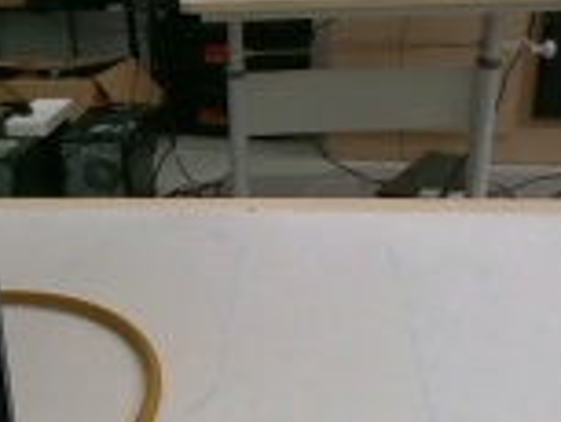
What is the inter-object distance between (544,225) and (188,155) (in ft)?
7.918

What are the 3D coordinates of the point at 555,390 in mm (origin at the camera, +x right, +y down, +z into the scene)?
(94, 61, 271)

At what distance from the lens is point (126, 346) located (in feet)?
0.976

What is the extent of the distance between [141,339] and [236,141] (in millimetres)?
1624

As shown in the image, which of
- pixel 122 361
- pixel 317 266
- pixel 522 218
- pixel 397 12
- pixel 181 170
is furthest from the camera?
pixel 181 170

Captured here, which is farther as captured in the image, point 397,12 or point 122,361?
point 397,12

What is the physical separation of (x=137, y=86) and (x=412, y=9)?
156.9 cm

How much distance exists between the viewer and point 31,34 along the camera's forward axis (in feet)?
10.598

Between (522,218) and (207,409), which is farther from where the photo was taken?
(522,218)

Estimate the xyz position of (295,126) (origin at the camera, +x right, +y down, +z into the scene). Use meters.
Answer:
(0.033, -0.198, 1.934)

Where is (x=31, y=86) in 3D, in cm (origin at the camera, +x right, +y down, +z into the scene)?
(-79.1, -39.2, 253.0)

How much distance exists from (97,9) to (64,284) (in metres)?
2.851

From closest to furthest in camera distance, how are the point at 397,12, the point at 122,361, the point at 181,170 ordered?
the point at 122,361, the point at 397,12, the point at 181,170

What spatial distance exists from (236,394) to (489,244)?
17.3cm

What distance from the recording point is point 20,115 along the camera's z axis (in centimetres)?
175.0

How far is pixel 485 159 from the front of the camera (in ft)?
6.537

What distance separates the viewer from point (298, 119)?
6.352ft

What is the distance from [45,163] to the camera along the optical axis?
1.682m

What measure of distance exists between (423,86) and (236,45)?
0.483 meters

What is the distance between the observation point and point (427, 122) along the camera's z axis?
2.006 meters

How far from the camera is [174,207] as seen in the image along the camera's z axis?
441 mm

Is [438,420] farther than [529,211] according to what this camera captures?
No

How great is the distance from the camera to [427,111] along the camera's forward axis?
200.0 centimetres
